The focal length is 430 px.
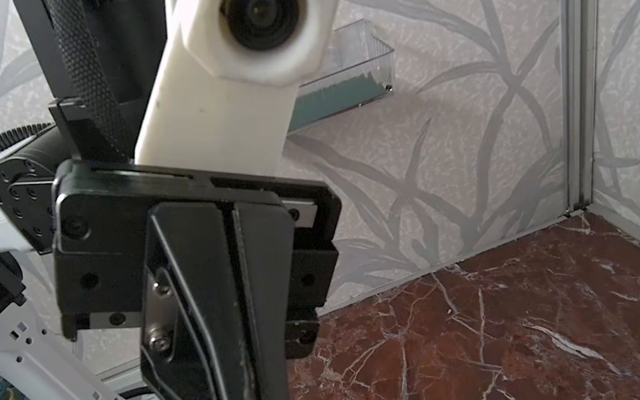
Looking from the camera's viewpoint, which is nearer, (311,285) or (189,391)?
(189,391)

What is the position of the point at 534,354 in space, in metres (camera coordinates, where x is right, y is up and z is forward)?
(0.279, -0.194, 0.578)

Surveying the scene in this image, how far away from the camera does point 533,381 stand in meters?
0.55

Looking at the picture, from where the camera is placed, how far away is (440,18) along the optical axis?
27.19 inches

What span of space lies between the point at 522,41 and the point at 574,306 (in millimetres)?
381

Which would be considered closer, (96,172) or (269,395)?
(269,395)

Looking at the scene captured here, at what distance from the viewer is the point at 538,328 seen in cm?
61.0

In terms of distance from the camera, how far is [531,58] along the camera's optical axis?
2.434 ft

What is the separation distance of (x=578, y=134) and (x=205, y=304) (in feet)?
2.67

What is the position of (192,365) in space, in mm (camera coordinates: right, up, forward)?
(-44, -53, 138)

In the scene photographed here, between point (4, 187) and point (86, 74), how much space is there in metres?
0.11

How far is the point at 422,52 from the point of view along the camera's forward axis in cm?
70.4

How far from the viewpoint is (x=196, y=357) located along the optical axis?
5.43 inches

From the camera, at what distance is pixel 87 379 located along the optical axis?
437 mm

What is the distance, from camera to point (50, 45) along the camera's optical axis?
192 mm

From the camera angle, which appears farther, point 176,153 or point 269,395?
point 176,153

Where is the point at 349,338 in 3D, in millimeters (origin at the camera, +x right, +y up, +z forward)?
(45, -215, 698)

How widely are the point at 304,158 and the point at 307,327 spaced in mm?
567

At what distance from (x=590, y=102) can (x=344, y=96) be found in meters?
0.43

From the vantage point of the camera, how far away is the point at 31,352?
0.39 m

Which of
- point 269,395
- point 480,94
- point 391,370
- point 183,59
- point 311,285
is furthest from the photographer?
point 480,94

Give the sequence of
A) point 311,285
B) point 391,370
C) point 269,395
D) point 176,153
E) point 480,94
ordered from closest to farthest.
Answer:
point 269,395 < point 176,153 < point 311,285 < point 391,370 < point 480,94

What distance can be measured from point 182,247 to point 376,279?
0.76 metres
